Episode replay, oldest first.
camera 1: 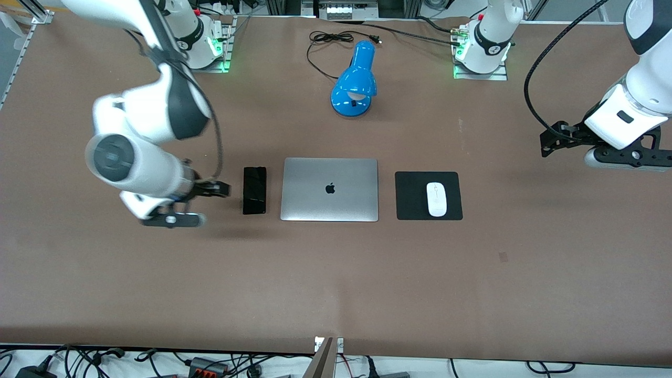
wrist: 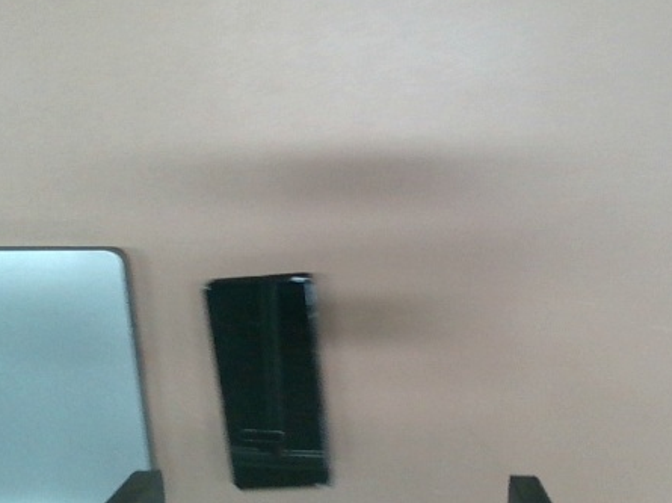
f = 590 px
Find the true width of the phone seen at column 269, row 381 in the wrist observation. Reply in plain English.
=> Roughly 2.7 inches.
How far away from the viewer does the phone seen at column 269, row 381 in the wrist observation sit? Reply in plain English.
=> That's 15.8 inches.
